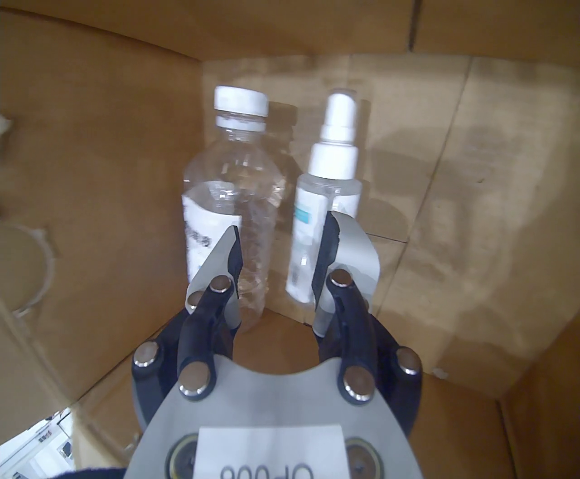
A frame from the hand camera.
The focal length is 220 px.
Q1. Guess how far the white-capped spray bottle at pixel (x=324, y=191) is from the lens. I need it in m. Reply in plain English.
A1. From the viewpoint of this photo, the white-capped spray bottle at pixel (x=324, y=191) is 0.120 m away.

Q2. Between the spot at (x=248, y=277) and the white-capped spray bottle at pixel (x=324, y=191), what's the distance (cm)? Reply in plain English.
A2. In the real scene, the spot at (x=248, y=277) and the white-capped spray bottle at pixel (x=324, y=191) are separated by 8.5 cm, point to point.

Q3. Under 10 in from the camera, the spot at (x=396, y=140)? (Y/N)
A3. Y

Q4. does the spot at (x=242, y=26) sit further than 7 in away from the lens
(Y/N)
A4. N

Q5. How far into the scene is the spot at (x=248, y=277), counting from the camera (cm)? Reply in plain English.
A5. The spot at (x=248, y=277) is at a depth of 16.1 cm.

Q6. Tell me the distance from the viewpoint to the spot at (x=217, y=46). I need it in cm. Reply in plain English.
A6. In camera coordinates, the spot at (x=217, y=46) has a depth of 12.9 cm.

